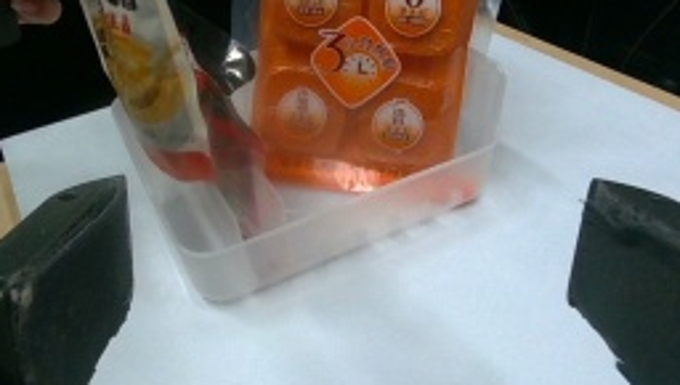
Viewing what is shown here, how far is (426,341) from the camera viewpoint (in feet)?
1.065

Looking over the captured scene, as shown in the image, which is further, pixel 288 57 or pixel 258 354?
pixel 288 57

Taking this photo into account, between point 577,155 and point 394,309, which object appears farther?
point 577,155

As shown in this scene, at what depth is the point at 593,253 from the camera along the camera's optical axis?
9.3 centimetres

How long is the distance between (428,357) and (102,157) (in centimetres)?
32.7

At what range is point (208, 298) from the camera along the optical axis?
0.349m

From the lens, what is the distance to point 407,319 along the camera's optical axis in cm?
33.7

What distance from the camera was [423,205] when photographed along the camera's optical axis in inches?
15.16

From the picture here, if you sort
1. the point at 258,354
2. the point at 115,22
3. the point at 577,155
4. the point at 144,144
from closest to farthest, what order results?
the point at 115,22 < the point at 144,144 < the point at 258,354 < the point at 577,155

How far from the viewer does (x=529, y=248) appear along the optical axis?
377mm

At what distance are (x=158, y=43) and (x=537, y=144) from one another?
322 mm

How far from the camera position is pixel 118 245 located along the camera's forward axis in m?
0.083

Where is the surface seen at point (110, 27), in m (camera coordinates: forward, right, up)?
(0.250, -0.103, 0.074)

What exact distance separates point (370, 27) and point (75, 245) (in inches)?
13.38

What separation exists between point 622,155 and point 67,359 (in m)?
0.454

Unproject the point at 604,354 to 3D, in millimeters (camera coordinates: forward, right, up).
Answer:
(313, 137, -84)

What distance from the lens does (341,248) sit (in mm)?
371
